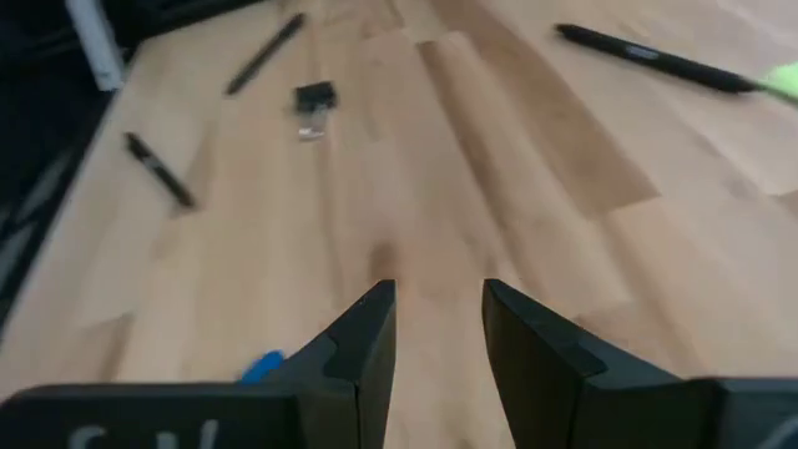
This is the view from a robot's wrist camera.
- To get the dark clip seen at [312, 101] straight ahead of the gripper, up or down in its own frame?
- up
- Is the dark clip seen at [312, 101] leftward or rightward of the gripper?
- left
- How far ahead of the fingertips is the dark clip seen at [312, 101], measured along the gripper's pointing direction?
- 9.6 inches
